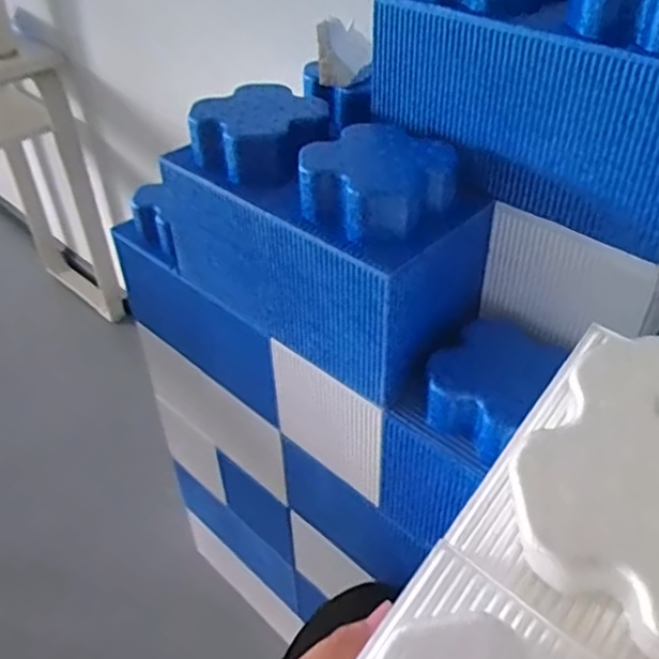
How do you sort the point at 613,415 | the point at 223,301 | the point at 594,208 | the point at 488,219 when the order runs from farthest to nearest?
the point at 223,301 → the point at 488,219 → the point at 594,208 → the point at 613,415

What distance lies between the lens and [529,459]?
27.9 centimetres

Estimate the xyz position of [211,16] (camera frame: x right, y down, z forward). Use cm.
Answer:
(-27.4, -72.6, 142.1)

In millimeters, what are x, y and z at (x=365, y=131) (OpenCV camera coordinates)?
(33, -185, 571)

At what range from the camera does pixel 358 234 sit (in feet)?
1.670

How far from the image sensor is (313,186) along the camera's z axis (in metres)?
0.515

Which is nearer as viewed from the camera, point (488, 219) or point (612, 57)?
point (612, 57)

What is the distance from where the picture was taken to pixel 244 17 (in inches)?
57.33

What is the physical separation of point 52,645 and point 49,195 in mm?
1159

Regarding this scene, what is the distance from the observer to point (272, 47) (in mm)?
1536

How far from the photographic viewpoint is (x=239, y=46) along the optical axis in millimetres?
1514

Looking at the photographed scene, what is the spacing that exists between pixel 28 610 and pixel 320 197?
123.9cm

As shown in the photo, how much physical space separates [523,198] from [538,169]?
31 mm

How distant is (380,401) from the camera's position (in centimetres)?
57.4

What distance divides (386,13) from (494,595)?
46.2cm

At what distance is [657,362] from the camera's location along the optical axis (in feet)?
0.946

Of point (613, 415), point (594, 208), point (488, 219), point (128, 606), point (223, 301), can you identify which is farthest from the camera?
point (128, 606)

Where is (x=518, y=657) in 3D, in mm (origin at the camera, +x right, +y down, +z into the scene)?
(67, 115, 232)

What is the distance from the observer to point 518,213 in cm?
56.3

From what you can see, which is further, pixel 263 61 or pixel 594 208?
pixel 263 61

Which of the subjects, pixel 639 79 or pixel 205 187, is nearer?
pixel 639 79

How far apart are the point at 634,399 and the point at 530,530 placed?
76 mm

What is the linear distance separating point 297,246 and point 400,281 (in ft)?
0.314
